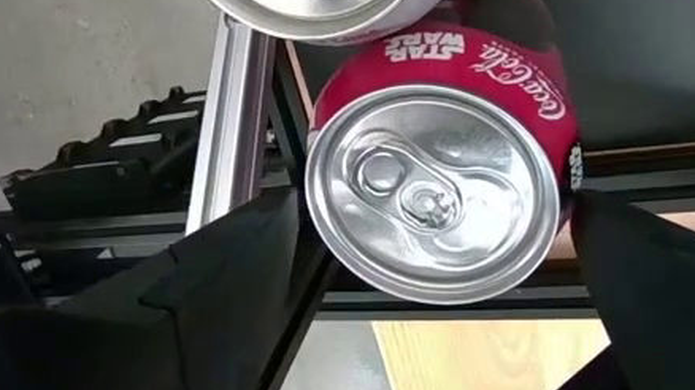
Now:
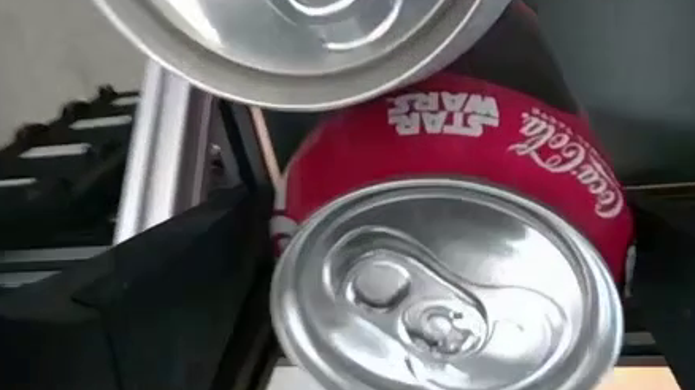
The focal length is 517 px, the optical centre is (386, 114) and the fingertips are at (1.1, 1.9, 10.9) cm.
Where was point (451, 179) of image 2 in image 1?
[425, 86]
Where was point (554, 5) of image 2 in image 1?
out of view
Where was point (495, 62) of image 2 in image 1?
[481, 18]
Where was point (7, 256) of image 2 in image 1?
[104, 222]
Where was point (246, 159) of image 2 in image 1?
[297, 138]
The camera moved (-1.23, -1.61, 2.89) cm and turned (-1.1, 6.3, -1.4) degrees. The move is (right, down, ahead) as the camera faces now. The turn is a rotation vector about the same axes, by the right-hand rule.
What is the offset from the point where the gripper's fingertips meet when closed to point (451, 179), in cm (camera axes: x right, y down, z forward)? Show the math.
Match in image 1: (425, 86)
Lens distortion: small
With the camera's turn undone = (425, 86) rotated by (1.1, -6.3, 1.4) degrees = (369, 76)
Disparity in y = 76 - 179 = -103 px
Pixels from centre = 76 - 114 = -38 px
Depth = (focal length × move down - pixels from centre × move ahead) / disparity = (517 × (-1.61) - (-38) × 2.89) / (-103) = (-832.37 - (-109.82)) / (-103) = -722.55 / (-103) = 7.0 cm
Right of the camera = (x - centre x) × depth / focal length = (451 - 386) × 7.0 / 517 = 0.9 cm
Down from the camera = (y - centre y) × depth / focal length = (179 - 114) × 7.0 / 517 = 0.9 cm
Offset = (right, down, depth) - fingertips = (0.9, 0.9, 7.0) - (1.1, 1.9, 10.9) = (-0.2, -1.0, -3.9) cm
Would closing now pinch that exact spot? no
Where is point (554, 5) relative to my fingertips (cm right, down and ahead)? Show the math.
Match in image 1: out of view, so can't triangulate
Depth by eye ≈ 17.6 cm
Right of the camera = (x - centre x) × depth / focal length = (554 - 386) × 17.6 / 517 = 5.7 cm
Down from the camera = (y - centre y) × depth / focal length = (5 - 114) × 17.6 / 517 = -3.7 cm
Offset = (right, down, depth) - fingertips = (5.7, -3.7, 17.6) - (1.1, 1.9, 10.9) = (4.6, -5.6, 6.7) cm
Would closing now pinch that exact spot? no
